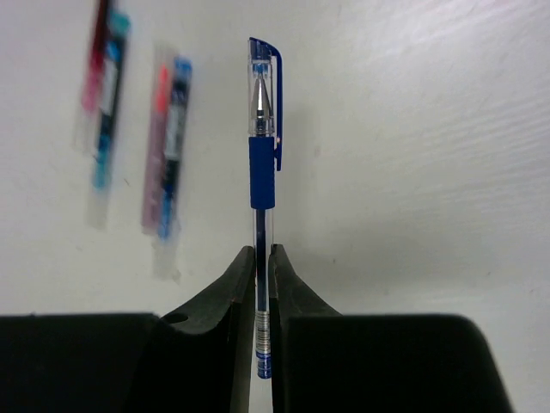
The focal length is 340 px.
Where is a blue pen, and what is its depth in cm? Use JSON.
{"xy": [182, 64], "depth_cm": 20.0}
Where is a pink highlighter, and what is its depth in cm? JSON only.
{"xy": [155, 155], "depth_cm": 21.5}
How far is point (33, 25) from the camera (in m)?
0.227
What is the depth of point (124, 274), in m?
0.243
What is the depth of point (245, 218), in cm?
20.7
